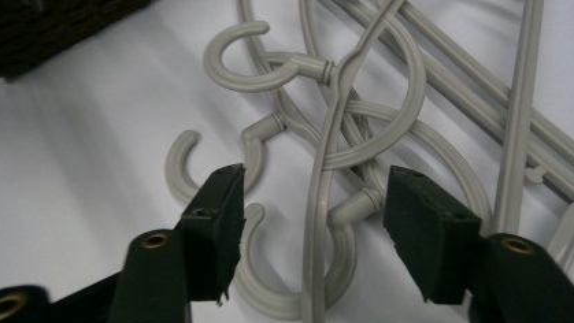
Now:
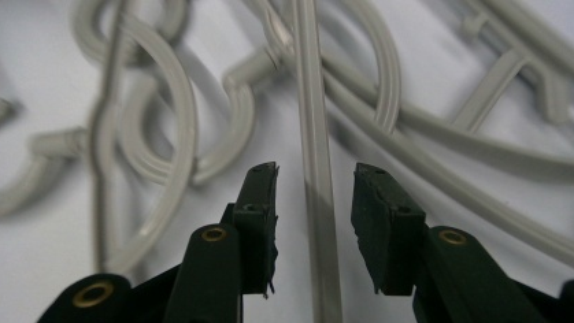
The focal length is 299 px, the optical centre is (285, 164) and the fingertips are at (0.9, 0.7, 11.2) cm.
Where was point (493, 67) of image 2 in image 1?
[566, 212]
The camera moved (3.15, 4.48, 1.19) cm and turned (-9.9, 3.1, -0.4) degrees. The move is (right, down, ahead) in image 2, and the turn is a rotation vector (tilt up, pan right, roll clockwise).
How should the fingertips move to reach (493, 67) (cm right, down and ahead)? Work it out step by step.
In image 1: (566, 212)
Lens distortion: small
Without the rotation = (566, 212) rotated by (9.9, -3.1, 0.4) degrees = (534, 161)
Disparity in y = 161 - 67 = 94 px
Pixels from centre = 161 - 164 = -3 px
Depth = (focal length × move down - pixels from centre × move ahead) / disparity = (299 × 4.48 - (-3) × 1.19) / 94 = (1339.52 - (-3.57)) / 94 = 1343.09 / 94 = 14.3 cm
Right of the camera ≈ 10.1 cm
Down from the camera ≈ -4.7 cm
Offset = (right, down, depth) - fingertips = (10.1, -4.7, 14.3) - (0.9, 0.7, 11.2) = (9.2, -5.4, 3.1) cm
Between the fingers? no
